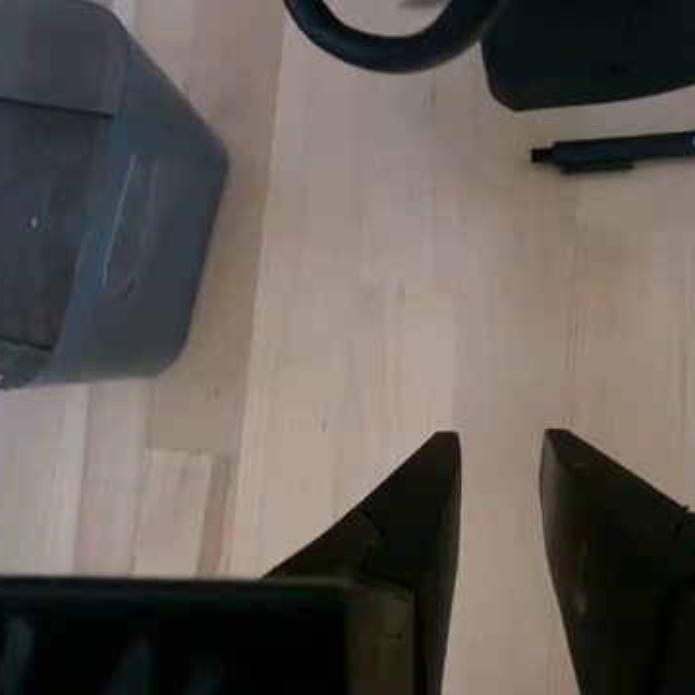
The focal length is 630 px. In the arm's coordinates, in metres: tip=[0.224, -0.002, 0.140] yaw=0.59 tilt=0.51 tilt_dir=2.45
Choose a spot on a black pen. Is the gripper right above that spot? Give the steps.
Black pen: at (580, 155)
Going straight down, the gripper lands at: (528, 452)
Error right in the image ~ 0.025 m
Error up in the image ~ 0.123 m
Image right, in the arm's axes = (cos(yaw), sin(yaw)) = (cos(0.59), sin(0.59)) = (0.831, 0.556)
Image up, in the arm's axes = (-sin(yaw), cos(yaw)) = (-0.556, 0.831)
Move = error right * image right + error up * image up = 0.025 * (0.831, 0.556) + 0.123 * (-0.556, 0.831) = (-0.048, 0.116) m
Target = tip + move = (0.224, -0.002) + (-0.048, 0.116) = (0.176, 0.114) m
Distance to move = sqrt((-0.048)**2 + 0.116**2) = 0.126 m
Lined up (within 0.02 m)? 0.126 >= 0.02, so no
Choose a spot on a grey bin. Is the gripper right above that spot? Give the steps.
Grey bin: at (22, 174)
Going straight down, the gripper lands at: (528, 452)
Error right in the image ~ -0.250 m
Error up in the image ~ 0.139 m
Image right, in the arm's axes = (cos(yaw), sin(yaw)) = (cos(0.59), sin(0.59)) = (0.831, 0.556)
Image up, in the arm's axes = (-sin(yaw), cos(yaw)) = (-0.556, 0.831)
Move = error right * image right + error up * image up = -0.250 * (0.831, 0.556) + 0.139 * (-0.556, 0.831) = (-0.285, -0.023) m
Target = tip + move = (0.224, -0.002) + (-0.285, -0.023) = (-0.061, -0.025) m
Distance to move = sqrt((-0.285)**2 + (-0.023)**2) = 0.286 m
Lined up (within 0.02 m)? 0.286 >= 0.02, so no
